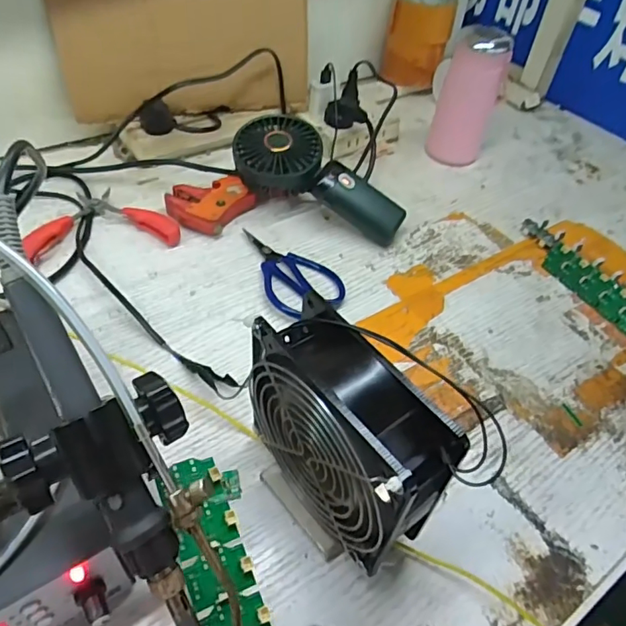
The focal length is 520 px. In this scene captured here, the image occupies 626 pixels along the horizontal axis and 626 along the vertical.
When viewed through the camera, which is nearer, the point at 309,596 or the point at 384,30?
the point at 309,596

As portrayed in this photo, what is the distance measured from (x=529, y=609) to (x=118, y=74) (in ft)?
1.920

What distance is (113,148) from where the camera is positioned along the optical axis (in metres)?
0.577

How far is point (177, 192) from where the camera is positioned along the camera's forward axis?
51.9 cm

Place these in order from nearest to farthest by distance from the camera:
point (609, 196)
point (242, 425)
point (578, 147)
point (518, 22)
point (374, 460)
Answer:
point (374, 460)
point (242, 425)
point (609, 196)
point (578, 147)
point (518, 22)

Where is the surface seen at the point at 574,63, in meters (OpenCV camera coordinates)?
(0.352, -0.336, 0.699)

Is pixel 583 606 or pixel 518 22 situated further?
pixel 518 22

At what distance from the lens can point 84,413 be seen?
187mm

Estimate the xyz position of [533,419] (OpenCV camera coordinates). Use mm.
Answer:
(166, 81, 390)

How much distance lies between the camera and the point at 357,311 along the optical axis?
0.457m

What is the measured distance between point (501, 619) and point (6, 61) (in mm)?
629

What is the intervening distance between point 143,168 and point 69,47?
13.0cm

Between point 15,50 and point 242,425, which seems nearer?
point 242,425

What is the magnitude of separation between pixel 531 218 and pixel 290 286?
0.277m

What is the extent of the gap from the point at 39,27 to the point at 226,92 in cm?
18.7

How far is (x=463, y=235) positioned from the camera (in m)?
0.535

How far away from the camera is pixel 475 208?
1.847 feet

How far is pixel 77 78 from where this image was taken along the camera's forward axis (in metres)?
0.524

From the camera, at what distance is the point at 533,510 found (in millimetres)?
343

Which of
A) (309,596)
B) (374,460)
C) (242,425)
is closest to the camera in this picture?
(374,460)

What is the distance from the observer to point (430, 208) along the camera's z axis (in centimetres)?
55.5

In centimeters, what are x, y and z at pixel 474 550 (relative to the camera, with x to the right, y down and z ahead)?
(10.1, 14.9, 32.4)

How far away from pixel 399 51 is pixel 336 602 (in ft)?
2.154
